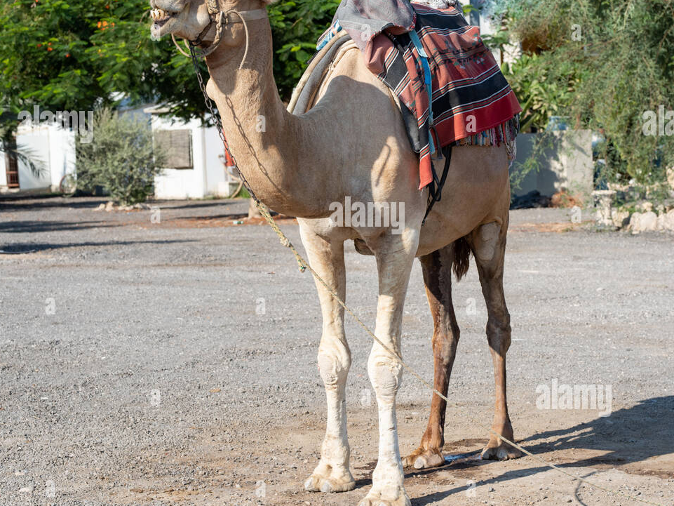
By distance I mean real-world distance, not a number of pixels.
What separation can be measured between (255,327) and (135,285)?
3.79 metres

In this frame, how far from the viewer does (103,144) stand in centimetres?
2820

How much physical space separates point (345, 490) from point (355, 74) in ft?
7.14

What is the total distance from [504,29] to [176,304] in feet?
62.7

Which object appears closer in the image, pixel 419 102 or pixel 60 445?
pixel 419 102

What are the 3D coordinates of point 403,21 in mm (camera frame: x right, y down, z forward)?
(357, -1238, 5094)

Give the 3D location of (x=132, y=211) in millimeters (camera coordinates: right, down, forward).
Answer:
(-6111, -1241, 28840)

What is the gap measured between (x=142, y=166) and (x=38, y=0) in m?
6.17

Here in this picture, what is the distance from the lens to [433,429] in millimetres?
5623

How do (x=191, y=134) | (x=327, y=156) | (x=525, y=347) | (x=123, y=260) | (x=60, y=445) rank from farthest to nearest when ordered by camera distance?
(x=191, y=134), (x=123, y=260), (x=525, y=347), (x=60, y=445), (x=327, y=156)

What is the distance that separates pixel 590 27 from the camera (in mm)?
19170

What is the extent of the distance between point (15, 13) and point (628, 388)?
21.0 meters

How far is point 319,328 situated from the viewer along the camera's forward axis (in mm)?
9944

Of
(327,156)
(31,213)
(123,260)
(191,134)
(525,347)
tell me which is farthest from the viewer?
(191,134)

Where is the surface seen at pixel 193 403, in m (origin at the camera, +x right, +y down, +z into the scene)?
(-1.05, 1.11, 7.05)

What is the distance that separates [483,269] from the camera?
6037 mm

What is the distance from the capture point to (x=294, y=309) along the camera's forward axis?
36.4 feet

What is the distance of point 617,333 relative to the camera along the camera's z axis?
9352 millimetres

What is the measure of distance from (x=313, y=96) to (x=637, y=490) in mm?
2660

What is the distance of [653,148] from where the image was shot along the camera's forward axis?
18.0m

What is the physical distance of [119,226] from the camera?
76.5 ft

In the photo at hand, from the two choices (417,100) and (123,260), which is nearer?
(417,100)

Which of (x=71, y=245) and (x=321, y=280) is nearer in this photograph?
(x=321, y=280)
